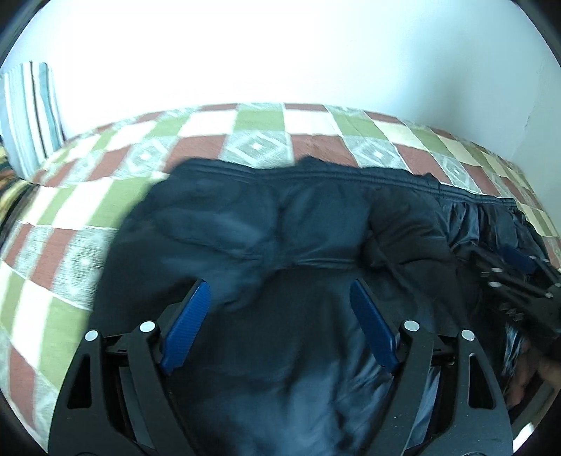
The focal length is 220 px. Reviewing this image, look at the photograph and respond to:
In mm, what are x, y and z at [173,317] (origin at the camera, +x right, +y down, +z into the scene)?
(-45, 38, 76)

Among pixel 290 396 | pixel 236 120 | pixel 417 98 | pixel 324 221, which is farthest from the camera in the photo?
pixel 417 98

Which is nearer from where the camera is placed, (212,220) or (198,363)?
(198,363)

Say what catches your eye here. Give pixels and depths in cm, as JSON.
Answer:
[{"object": "dark navy padded jacket", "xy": [267, 225], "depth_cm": 16.9}]

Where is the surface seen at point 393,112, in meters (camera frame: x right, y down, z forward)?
(0.306, -0.311, 0.474)

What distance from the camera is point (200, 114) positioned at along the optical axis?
41.4cm

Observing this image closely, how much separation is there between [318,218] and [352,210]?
0.034 m

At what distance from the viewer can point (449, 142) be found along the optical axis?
0.411m

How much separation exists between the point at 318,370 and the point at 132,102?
739mm

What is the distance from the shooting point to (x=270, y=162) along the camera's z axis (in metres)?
0.290

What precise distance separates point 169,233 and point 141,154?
0.277 metres

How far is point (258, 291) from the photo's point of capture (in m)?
0.145

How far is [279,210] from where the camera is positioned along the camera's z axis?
18.2 centimetres

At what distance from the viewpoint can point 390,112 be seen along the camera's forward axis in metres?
0.475

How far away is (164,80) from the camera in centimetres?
42.2

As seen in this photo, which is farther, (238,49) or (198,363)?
(238,49)

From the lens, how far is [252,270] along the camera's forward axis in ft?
0.501

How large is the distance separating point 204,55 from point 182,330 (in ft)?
1.907
